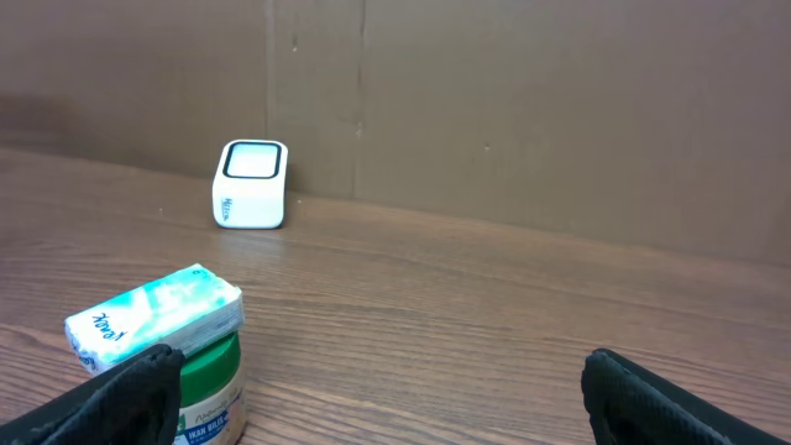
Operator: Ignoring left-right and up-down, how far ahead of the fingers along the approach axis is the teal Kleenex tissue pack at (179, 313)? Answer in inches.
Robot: Roughly 4.0 in
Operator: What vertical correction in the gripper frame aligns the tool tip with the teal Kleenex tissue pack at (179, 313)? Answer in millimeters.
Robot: 63 mm down
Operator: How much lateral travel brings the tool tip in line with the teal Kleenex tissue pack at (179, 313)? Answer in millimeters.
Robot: 115 mm left
